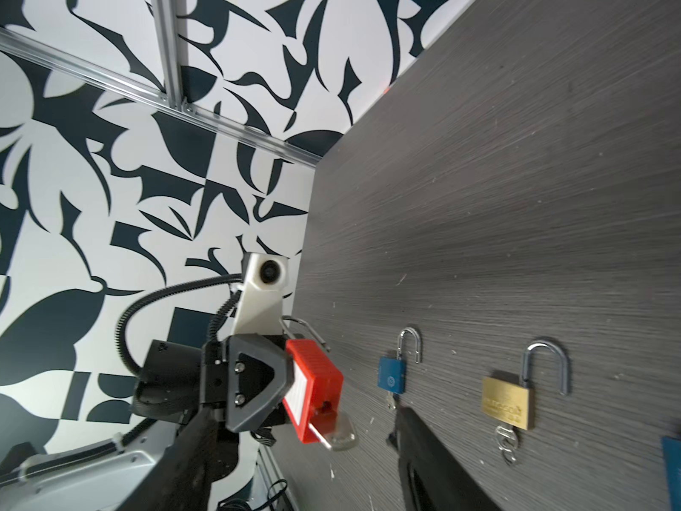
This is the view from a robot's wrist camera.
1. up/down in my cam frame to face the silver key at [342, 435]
It has to go down to point at the silver key at [342, 435].
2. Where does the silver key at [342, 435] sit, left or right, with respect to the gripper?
Right, judging by the image.
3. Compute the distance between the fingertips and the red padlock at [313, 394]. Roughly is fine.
It measures 6 cm.
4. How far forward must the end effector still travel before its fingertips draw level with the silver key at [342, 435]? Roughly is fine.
Close to 3 cm.
